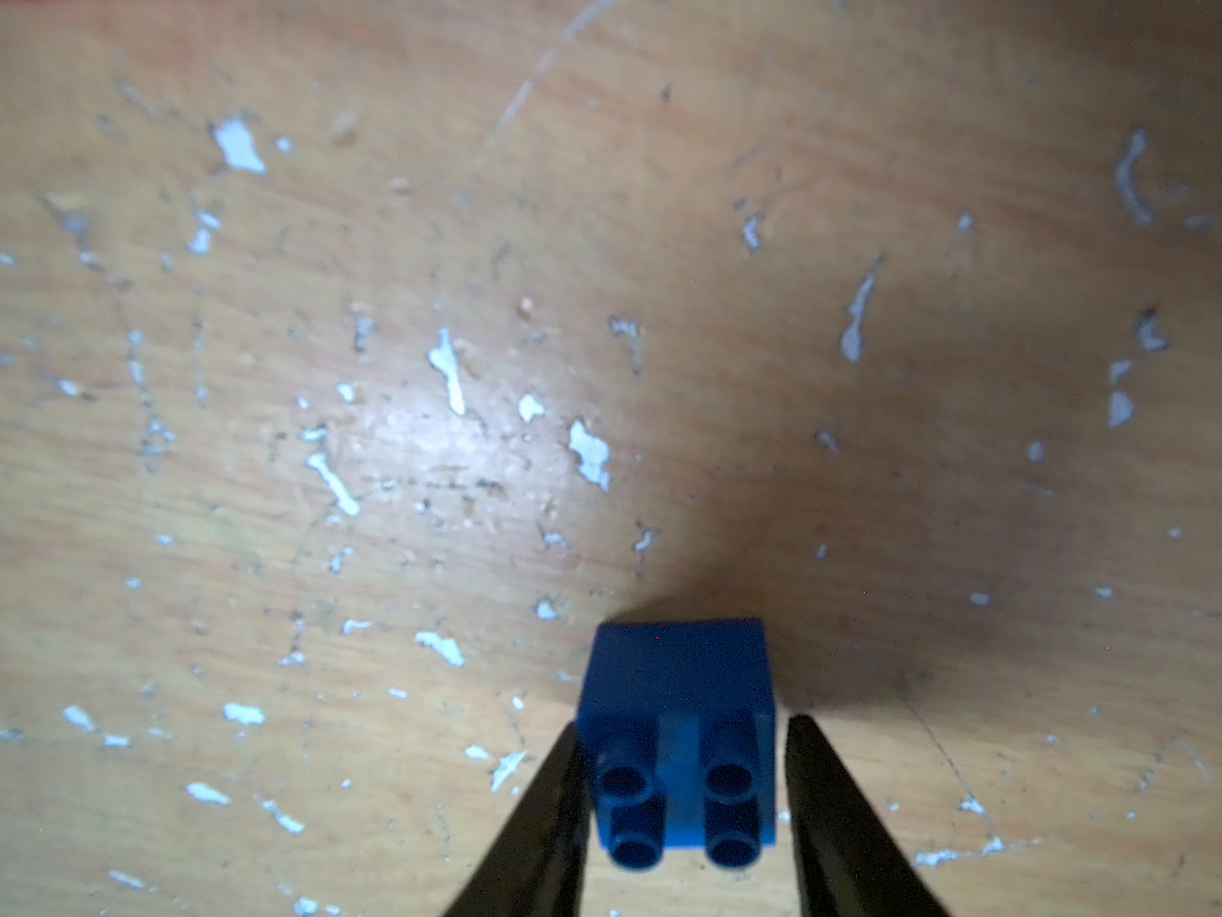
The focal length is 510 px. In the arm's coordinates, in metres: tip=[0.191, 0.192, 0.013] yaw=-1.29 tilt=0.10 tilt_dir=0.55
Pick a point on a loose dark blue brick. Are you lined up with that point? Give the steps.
Loose dark blue brick: pixel (678, 715)
Where the gripper would land: (677, 748)
Error right in the picture ≈ 0.001 m
Error up in the picture ≈ 0.018 m
Picture right, in the arm's axes = (cos(yaw), sin(yaw)) = (cos(-1.29), sin(-1.29)) = (0.277, -0.961)
Picture up, in the arm's axes = (-sin(yaw), cos(yaw)) = (0.961, 0.277)
Move = error right · picture right + error up · picture up = 0.001 · (0.277, -0.961) + 0.018 · (0.961, 0.277) = (0.018, 0.004) m
New position = tip + move = (0.191, 0.192) + (0.018, 0.004) = (0.209, 0.196) m
Length of the move = √(0.018² + 0.004²) = 0.018 m
Lined up (within 0.02 m)? 0.018 < 0.02, so yes
